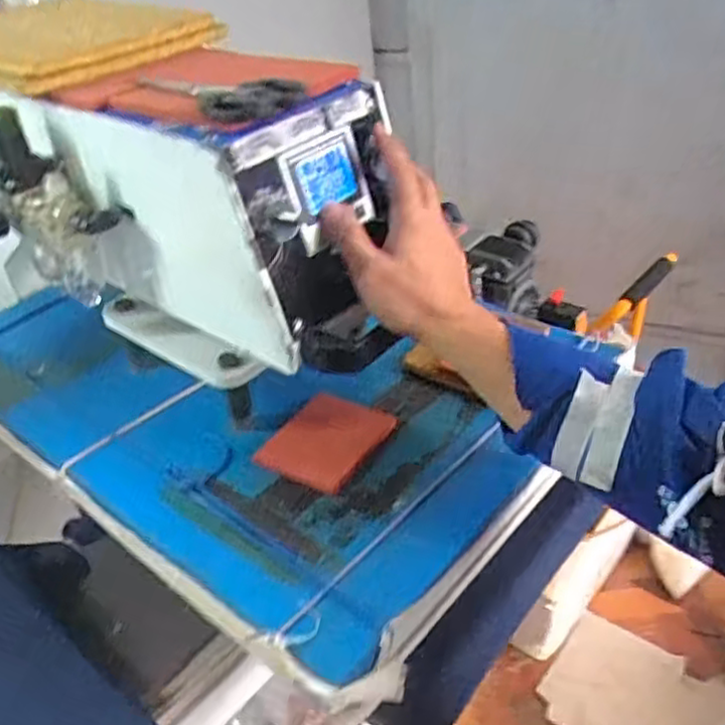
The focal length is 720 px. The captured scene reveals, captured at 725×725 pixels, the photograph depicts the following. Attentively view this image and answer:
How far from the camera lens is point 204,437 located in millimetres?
602

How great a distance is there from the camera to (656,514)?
436 mm

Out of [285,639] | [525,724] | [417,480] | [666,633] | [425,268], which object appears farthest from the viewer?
[666,633]

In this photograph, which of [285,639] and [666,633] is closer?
[285,639]

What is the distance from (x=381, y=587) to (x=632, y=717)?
1182 millimetres

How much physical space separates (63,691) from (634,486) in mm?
456

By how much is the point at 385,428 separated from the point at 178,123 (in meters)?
0.281

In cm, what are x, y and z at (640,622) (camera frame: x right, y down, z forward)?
(61.4, 57.4, 159.8)

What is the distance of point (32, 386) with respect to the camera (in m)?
0.716

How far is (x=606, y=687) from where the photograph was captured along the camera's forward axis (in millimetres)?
1458

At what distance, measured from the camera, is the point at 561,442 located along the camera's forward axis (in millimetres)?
464

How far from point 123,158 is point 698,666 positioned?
1.498 m

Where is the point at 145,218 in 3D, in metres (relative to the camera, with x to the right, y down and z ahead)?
(-0.166, -0.111, 0.551)

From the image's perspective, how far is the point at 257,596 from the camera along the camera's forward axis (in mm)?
482

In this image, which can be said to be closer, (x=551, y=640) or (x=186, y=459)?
(x=186, y=459)

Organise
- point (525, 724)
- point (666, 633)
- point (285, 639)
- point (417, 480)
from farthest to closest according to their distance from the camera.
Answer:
1. point (666, 633)
2. point (525, 724)
3. point (417, 480)
4. point (285, 639)

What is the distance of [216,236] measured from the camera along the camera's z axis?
0.493m

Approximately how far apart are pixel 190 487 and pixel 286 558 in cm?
11.0

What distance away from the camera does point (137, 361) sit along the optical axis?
716mm

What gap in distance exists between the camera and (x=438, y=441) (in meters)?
0.585

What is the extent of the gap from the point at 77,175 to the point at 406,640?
1.432 feet

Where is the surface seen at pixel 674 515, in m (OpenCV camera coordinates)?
(0.176, 0.086, 0.409)

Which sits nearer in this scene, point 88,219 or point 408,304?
point 408,304
